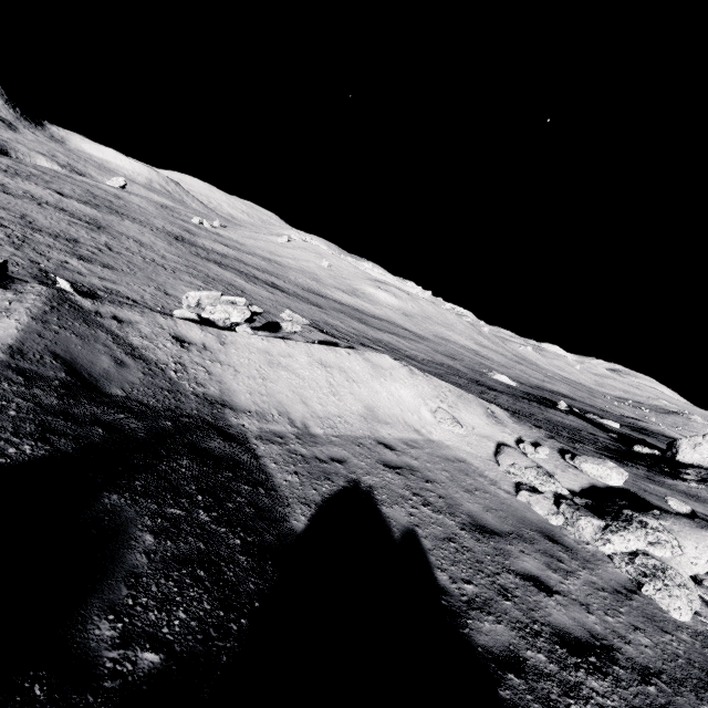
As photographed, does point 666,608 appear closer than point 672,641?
No

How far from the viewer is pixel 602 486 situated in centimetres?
991

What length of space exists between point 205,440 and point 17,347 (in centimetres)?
310

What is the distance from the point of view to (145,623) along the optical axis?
279 centimetres

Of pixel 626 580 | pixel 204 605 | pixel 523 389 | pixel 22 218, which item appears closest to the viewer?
pixel 204 605

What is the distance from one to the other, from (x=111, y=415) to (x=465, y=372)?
57.9 metres

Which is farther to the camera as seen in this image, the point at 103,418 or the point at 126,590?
the point at 103,418

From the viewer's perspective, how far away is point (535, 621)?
4871 mm

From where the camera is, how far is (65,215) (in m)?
46.7

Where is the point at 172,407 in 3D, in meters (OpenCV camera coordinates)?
(-3.31, 0.98, 6.43)

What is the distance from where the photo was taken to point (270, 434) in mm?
7473

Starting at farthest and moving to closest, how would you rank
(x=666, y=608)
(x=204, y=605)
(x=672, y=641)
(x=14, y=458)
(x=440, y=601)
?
1. (x=666, y=608)
2. (x=672, y=641)
3. (x=440, y=601)
4. (x=14, y=458)
5. (x=204, y=605)

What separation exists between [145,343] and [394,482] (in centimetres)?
620

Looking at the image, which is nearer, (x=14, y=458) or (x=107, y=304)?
(x=14, y=458)

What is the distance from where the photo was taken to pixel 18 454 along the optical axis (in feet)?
12.0

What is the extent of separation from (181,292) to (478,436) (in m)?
32.0

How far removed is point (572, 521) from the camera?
8039mm

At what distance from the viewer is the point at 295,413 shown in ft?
28.0

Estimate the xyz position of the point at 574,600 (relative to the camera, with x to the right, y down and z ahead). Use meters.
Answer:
(3.49, 3.89, 5.60)

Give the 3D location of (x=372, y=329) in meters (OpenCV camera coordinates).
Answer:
(3.26, -4.44, 63.19)

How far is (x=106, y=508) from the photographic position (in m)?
3.60

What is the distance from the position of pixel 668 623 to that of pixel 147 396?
9.62 metres

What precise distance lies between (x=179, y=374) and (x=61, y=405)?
287 cm
